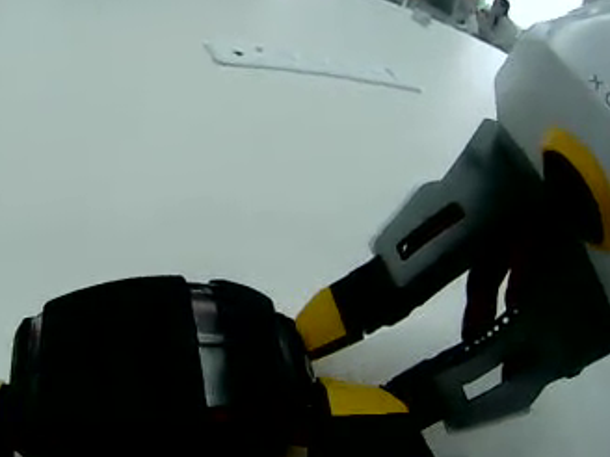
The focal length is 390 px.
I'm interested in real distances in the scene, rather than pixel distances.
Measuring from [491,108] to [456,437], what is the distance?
1.958 feet

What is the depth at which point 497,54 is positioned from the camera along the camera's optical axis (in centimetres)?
121.6

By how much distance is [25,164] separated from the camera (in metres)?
0.191

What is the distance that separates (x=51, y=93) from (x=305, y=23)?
43.0 cm

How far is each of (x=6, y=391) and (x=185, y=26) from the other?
17.12 inches

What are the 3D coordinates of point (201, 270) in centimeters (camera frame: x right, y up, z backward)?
(-5.2, -2.2, -19.6)

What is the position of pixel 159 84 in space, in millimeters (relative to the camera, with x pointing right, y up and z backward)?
(-118, 121, -297)

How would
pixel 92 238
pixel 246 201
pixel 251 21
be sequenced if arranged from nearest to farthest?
pixel 92 238
pixel 246 201
pixel 251 21

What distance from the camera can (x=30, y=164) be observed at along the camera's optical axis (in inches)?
7.60

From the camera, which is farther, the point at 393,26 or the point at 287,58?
the point at 393,26

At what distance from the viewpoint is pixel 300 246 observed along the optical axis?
0.235 m

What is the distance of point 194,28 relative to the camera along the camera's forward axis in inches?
15.96

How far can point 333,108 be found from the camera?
0.375 meters

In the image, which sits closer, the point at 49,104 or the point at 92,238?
the point at 92,238

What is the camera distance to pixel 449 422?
0.121m

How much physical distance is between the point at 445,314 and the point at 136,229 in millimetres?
199

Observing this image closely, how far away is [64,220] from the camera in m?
0.180

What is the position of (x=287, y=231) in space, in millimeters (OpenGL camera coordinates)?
(-11, -2, -239)

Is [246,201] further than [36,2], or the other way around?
[36,2]

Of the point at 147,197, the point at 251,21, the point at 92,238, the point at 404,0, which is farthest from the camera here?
the point at 404,0

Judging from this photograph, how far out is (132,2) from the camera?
0.417m

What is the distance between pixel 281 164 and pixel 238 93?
9.6 cm

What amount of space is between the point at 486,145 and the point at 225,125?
0.209m
